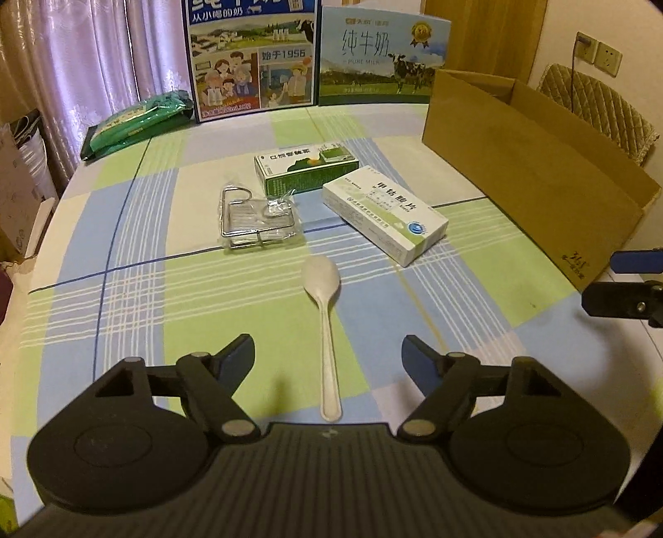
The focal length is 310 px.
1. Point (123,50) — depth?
843 mm
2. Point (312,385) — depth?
211 mm
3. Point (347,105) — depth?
537 mm
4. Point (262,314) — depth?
250 mm
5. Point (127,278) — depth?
262 mm
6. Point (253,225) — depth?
301 mm
